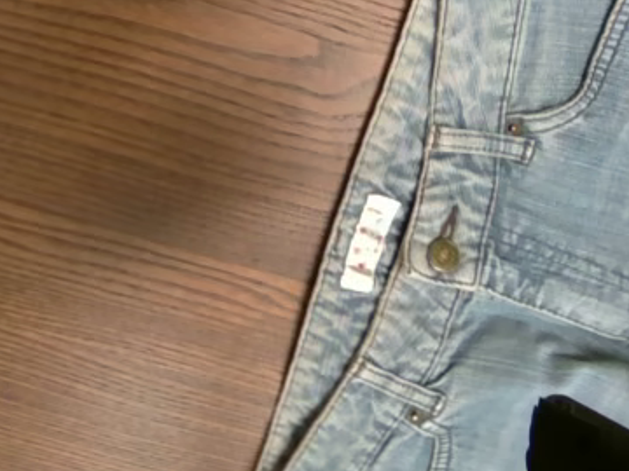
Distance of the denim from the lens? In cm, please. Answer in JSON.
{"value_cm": 29.0}
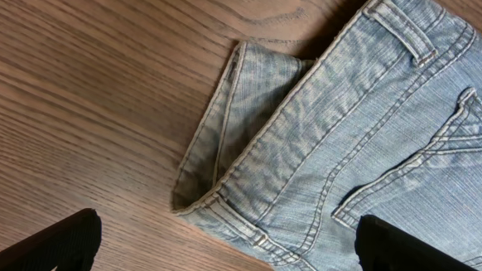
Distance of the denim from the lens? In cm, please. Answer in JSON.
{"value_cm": 20.6}
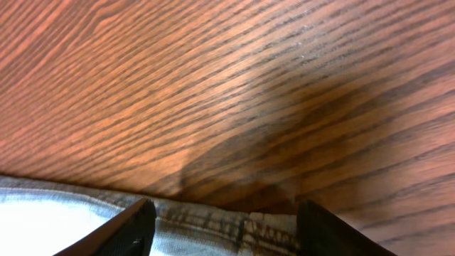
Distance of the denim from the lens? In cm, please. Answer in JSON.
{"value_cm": 11.0}
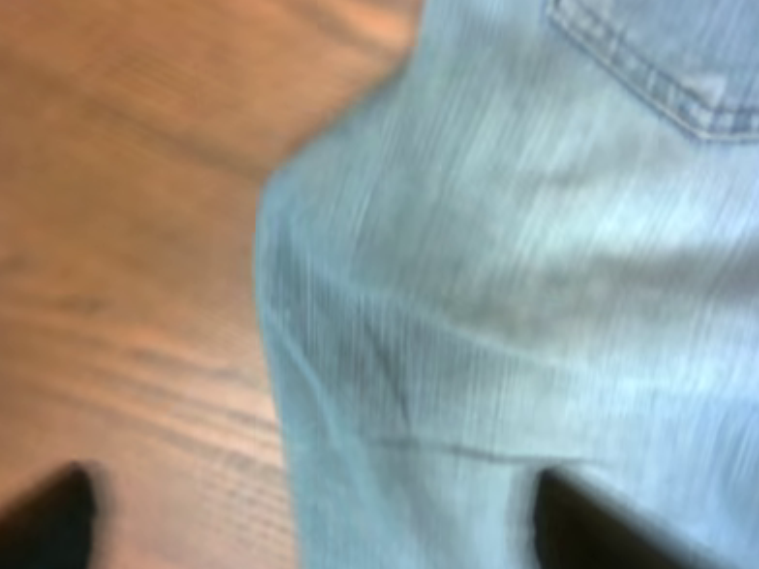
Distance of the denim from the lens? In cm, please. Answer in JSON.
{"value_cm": 23.2}
